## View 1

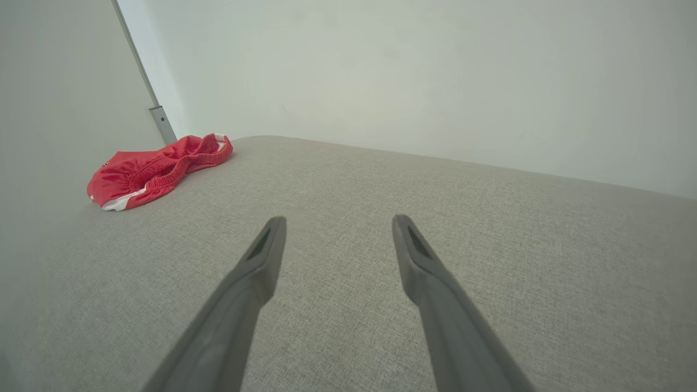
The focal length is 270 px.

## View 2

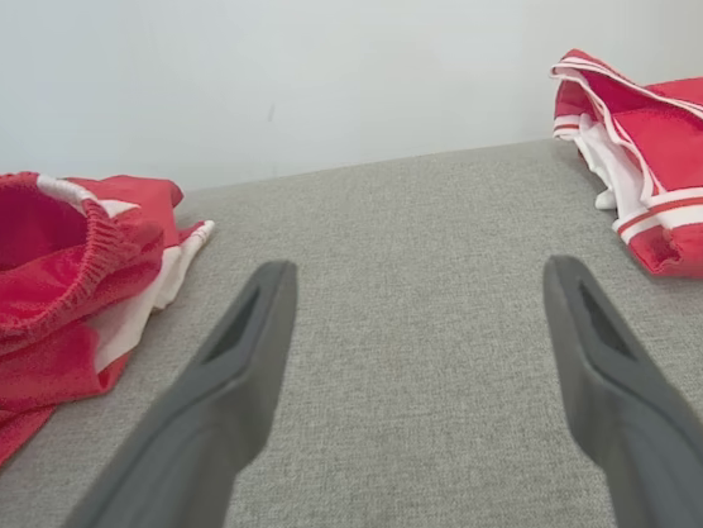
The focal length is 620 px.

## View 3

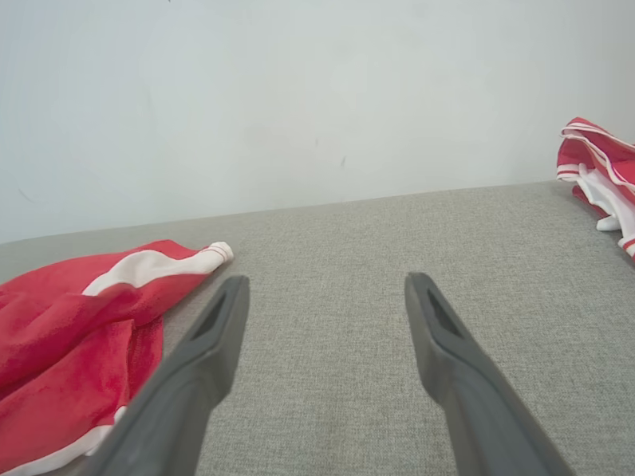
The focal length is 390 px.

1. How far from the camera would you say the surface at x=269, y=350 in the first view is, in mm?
179
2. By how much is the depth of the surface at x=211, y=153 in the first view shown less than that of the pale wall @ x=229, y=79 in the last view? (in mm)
96
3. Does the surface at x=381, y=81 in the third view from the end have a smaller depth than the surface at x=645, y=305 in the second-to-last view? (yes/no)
no
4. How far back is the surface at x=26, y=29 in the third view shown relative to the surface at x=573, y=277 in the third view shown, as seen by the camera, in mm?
366
